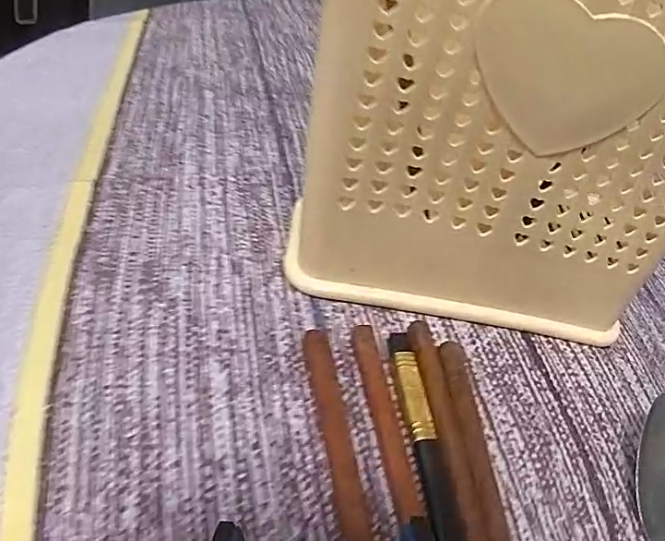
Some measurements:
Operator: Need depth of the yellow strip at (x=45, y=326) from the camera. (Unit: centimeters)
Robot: 17 centimeters
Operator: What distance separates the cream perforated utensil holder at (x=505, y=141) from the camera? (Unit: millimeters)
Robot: 152 millimeters
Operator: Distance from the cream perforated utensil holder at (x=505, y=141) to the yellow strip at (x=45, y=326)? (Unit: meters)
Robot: 0.15 meters
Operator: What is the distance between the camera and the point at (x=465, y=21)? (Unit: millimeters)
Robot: 131 millimeters
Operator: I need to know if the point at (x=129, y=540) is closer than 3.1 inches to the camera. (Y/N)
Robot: N
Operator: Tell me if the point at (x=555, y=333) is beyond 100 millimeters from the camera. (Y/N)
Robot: Y
